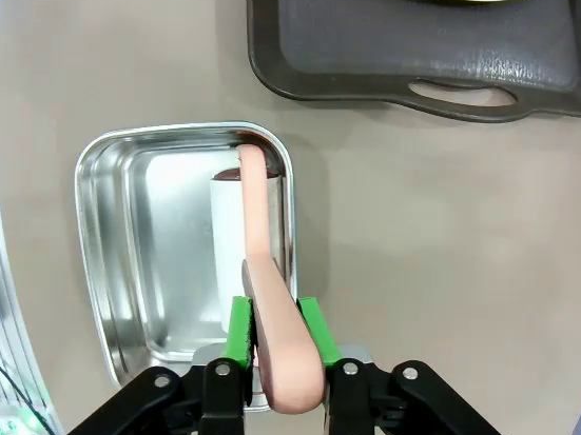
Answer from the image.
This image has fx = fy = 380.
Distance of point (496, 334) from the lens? roughly 28.9 centimeters
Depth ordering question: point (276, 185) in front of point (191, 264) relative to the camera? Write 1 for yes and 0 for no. 1
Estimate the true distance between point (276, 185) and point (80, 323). roughly 21.0 centimeters
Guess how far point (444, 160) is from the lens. roughly 25.9 centimeters
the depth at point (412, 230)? roughly 26.9 centimeters
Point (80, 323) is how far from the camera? roughly 27.8 centimeters
